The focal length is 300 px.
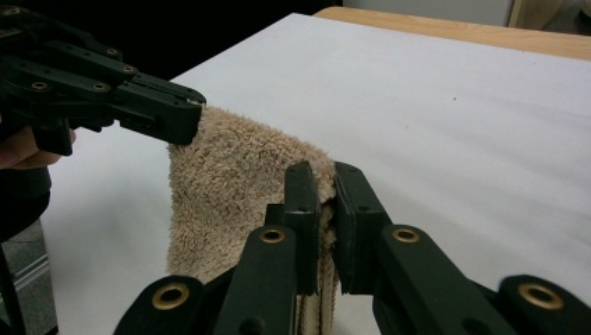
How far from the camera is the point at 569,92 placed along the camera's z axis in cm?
27.6

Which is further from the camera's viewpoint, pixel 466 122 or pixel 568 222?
pixel 466 122

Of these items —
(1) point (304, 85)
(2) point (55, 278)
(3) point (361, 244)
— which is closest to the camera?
(3) point (361, 244)

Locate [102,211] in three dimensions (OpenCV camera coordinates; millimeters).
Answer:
(-194, 44, 304)

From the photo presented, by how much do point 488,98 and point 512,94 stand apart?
2.2 centimetres

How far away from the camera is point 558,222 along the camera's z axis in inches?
7.75

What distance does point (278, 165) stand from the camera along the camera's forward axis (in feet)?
0.41

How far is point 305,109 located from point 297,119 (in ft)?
0.07

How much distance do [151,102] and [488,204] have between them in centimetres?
22.9

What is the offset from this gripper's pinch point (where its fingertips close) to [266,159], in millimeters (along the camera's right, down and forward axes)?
(-21, -12, 17)

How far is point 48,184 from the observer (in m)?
0.21

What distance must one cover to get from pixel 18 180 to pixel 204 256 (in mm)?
131

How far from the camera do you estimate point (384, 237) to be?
2.74 inches

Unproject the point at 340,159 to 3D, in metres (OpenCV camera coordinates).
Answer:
(0.043, -0.008, 0.282)

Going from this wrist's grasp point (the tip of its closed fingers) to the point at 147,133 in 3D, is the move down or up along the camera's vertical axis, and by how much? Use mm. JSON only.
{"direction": "up", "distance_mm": 26}

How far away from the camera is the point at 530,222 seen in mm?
201

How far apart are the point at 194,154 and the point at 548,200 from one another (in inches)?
9.31

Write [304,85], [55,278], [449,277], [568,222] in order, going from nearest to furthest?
[449,277] → [568,222] → [55,278] → [304,85]

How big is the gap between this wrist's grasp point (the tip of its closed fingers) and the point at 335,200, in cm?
1.9

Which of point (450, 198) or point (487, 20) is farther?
point (487, 20)

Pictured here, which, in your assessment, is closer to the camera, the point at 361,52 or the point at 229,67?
the point at 361,52

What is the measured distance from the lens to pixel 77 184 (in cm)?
34.6

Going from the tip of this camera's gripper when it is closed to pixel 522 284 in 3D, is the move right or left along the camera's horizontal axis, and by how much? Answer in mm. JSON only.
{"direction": "right", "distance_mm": 33}

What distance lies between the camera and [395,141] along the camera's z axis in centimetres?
28.3

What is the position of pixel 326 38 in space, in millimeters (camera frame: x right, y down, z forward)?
(52, -206, 478)

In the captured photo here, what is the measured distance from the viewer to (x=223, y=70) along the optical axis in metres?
0.48

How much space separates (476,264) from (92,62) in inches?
9.92
